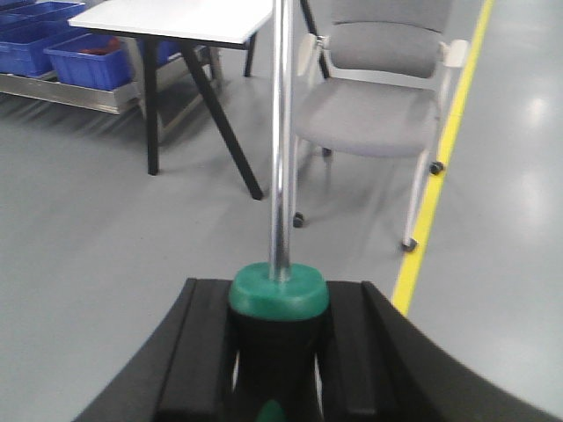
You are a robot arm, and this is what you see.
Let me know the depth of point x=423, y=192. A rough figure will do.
Around 72 in.
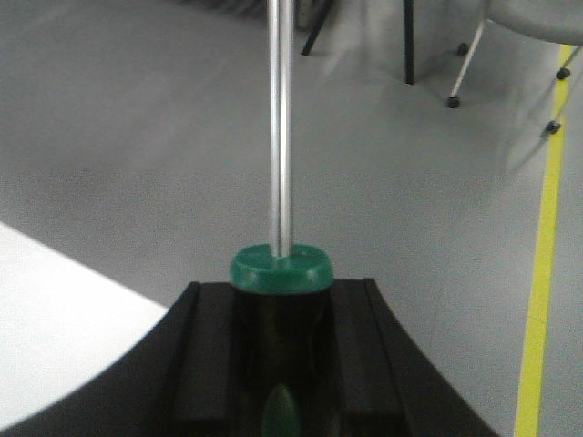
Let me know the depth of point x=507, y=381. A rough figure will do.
Around 49 in.
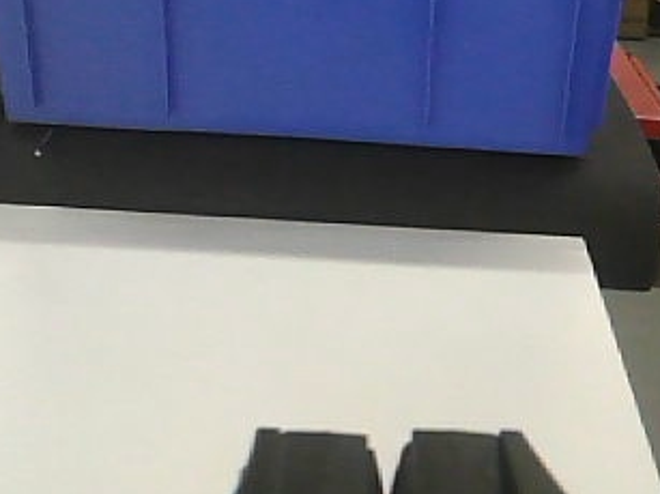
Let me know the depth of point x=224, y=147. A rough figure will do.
Around 31 in.
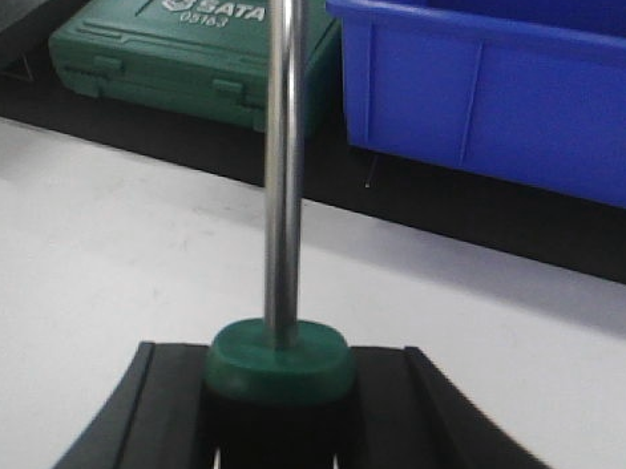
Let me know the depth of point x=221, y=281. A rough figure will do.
Around 26 in.
